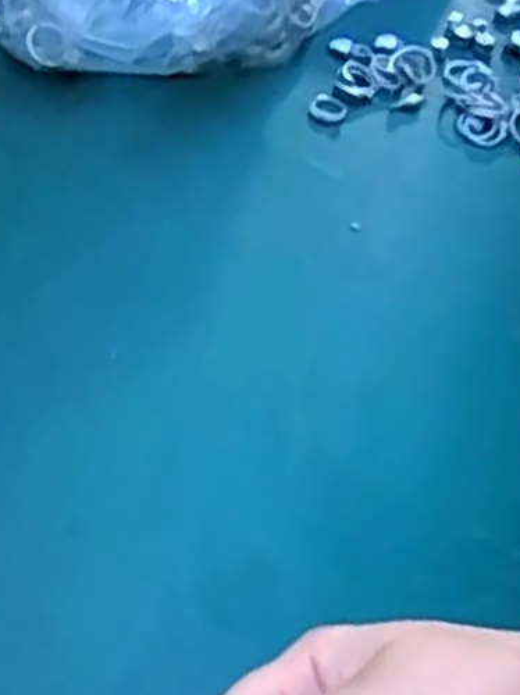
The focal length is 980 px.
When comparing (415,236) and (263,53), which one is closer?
(415,236)

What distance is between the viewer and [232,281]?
477mm

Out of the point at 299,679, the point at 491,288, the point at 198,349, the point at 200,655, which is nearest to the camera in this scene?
the point at 299,679

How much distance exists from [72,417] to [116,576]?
0.247ft

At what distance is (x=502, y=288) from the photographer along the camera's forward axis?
1.616 ft

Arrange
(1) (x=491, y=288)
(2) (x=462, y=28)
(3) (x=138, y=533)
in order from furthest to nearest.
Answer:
(2) (x=462, y=28)
(1) (x=491, y=288)
(3) (x=138, y=533)

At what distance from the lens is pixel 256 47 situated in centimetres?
57.1

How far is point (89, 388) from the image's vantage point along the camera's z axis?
16.39 inches

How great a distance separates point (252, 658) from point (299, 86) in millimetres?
350

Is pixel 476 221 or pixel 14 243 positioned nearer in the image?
pixel 14 243

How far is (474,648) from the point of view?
0.909 feet

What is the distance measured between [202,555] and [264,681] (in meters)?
0.092

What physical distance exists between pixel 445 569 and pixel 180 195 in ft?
0.764

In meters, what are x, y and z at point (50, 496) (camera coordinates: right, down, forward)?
(-0.082, 0.059, 0.376)

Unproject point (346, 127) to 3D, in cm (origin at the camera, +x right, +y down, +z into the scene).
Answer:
(4.7, -12.3, 55.8)

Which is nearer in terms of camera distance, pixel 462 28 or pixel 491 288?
pixel 491 288

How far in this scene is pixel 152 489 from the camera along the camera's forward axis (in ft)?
1.288

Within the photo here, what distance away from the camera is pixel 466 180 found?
54.9cm

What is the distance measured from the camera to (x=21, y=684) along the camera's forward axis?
1.060 ft

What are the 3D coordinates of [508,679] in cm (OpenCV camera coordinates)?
(6.6, 8.9, 26.8)

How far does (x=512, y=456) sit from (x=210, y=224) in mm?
186

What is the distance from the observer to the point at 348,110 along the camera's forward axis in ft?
1.852

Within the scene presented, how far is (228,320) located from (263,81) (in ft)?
0.614
